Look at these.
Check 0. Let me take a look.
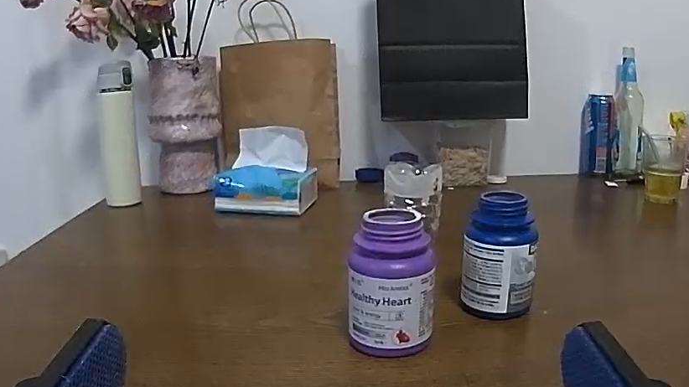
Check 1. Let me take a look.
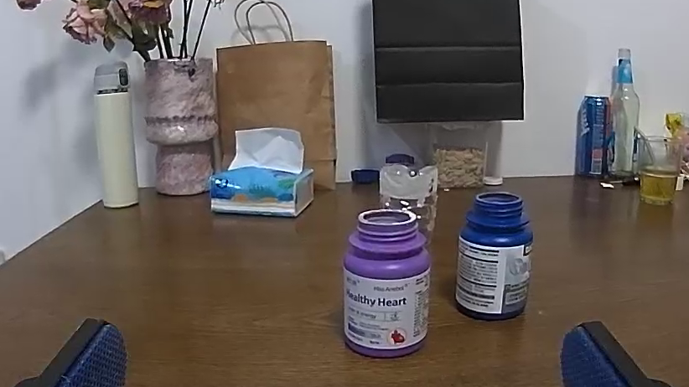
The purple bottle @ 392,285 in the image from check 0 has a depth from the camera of 13.5 inches.
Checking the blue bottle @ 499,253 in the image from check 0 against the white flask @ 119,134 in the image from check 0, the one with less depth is the blue bottle.
